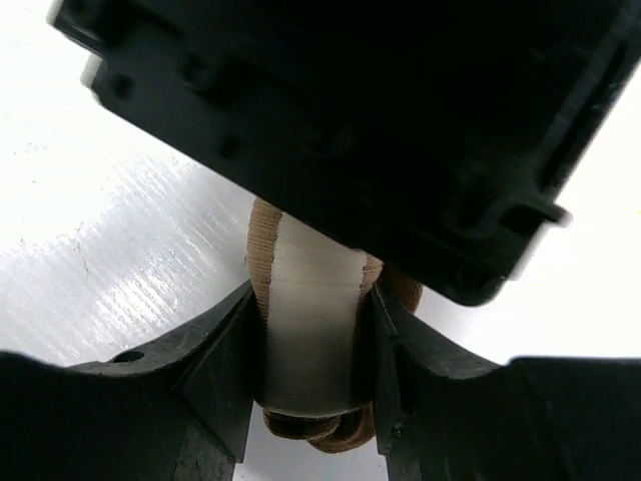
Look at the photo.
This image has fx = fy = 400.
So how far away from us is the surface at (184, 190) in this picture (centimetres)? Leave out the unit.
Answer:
14.6
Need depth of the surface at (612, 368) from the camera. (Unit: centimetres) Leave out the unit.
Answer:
3.4
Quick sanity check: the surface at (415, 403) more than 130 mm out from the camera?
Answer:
no
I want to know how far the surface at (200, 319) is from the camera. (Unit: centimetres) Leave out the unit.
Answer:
10.1
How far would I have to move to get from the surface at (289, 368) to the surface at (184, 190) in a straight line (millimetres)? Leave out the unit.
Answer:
76
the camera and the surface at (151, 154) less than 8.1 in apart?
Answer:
yes
